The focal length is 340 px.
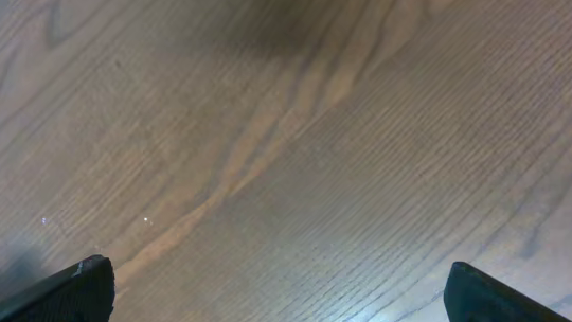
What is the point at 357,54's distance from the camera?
28.3 cm

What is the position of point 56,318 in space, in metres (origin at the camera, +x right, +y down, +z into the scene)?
(-0.051, 0.035, 0.074)

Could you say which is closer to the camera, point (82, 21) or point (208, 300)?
point (208, 300)

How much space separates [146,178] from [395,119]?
23.2 cm

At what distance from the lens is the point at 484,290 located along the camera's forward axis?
0.08m

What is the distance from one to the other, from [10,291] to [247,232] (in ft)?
0.94

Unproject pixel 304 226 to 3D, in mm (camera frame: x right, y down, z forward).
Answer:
(15, 55, 291)

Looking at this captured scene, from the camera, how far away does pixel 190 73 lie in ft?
1.04

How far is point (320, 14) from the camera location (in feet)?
0.95

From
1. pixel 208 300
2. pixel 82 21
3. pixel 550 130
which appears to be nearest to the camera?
pixel 550 130

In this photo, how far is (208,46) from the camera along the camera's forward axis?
314 mm

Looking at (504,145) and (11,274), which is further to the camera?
(11,274)

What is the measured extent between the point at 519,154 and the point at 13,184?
0.48 meters

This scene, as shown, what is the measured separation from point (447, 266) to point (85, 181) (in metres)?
0.34

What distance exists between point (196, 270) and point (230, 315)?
5.0cm

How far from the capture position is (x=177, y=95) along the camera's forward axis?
32.0cm

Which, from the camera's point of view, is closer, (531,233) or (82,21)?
(531,233)

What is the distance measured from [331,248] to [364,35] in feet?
0.58

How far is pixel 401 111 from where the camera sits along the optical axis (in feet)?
0.90

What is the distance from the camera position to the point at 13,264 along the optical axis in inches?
14.26

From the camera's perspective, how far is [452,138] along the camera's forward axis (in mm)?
266

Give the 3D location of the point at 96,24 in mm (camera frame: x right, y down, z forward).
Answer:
(-193, -139, 343)

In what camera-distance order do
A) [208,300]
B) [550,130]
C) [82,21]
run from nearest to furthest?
[550,130] → [208,300] → [82,21]
